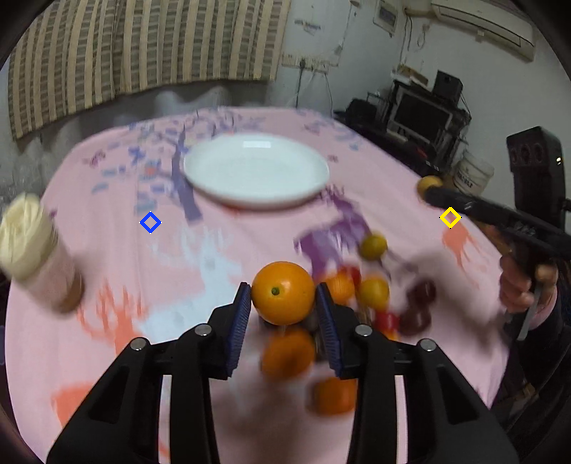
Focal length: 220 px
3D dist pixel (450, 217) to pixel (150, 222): 59 centimetres
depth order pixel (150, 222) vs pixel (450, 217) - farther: Pixel (450, 217)
